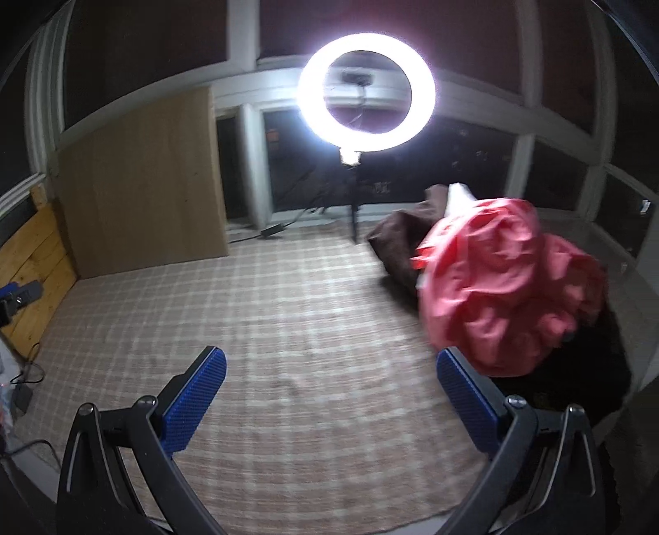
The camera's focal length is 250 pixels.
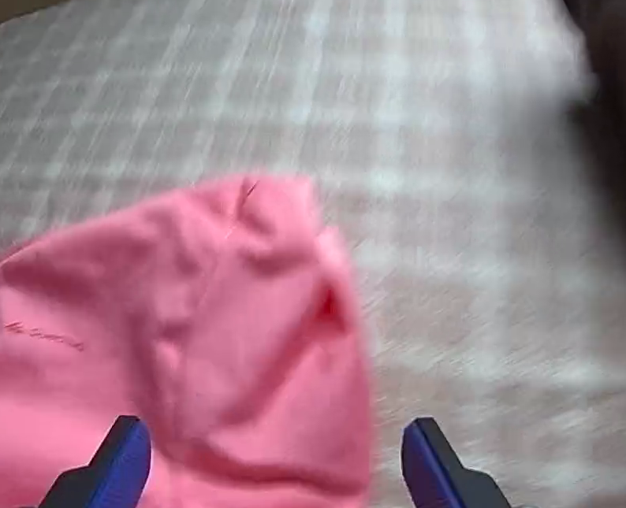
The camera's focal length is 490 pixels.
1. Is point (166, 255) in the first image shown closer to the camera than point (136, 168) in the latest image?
no
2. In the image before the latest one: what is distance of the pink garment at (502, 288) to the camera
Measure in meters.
0.253m
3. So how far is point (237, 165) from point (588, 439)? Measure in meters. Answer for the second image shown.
0.214m
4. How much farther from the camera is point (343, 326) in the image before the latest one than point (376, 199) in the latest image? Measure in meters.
0.186m
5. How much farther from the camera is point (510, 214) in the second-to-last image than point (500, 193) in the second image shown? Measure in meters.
0.045m
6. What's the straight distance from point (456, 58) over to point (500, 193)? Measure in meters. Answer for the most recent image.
0.098m
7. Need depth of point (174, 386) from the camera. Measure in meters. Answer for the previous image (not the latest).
0.069m
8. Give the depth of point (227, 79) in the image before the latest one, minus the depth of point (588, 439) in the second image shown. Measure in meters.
0.255m
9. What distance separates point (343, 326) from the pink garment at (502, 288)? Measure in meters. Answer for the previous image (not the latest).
0.257m
